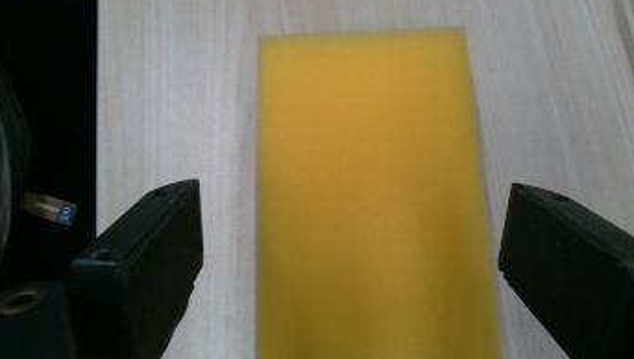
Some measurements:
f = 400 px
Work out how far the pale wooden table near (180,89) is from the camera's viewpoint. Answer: 16.7 cm
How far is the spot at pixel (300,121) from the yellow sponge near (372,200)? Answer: 3.3 cm
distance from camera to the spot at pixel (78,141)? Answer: 26.2 cm
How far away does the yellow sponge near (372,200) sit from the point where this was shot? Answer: 11.9 cm
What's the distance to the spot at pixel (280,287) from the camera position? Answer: 11.6 cm
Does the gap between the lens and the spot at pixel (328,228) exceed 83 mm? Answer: Yes
